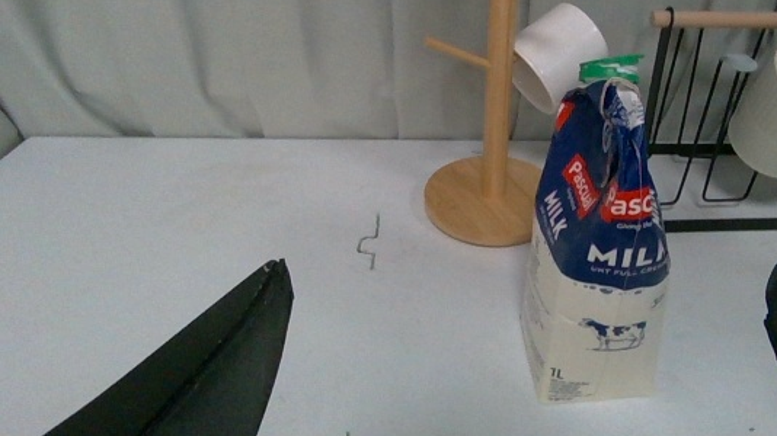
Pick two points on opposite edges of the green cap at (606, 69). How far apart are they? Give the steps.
Physical span: about 2.9 cm
Opposite edges: (579, 69), (636, 69)
Span in the image = 636 - 579 = 57 px
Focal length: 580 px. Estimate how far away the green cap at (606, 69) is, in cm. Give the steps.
Depth = focal length * physical span / span in the image = 580 * 2.9 / 57 = 29.5 cm
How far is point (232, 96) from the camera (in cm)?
59.3
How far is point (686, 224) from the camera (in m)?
0.511
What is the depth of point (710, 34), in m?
0.529
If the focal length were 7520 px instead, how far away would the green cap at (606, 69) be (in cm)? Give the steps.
Depth = focal length * physical span / span in the image = 7520 * 2.9 / 57 = 382.6 cm
